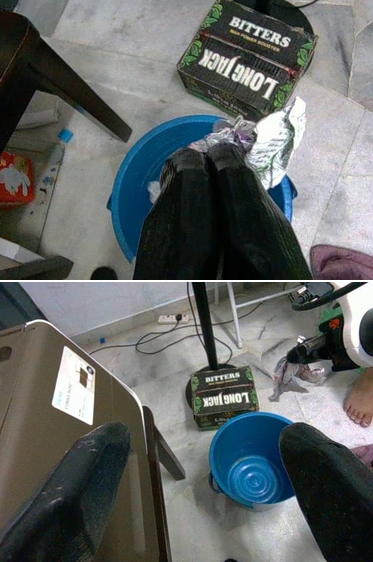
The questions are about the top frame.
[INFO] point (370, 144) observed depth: 66cm
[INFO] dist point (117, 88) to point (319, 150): 52cm
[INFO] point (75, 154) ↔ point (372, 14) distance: 83cm
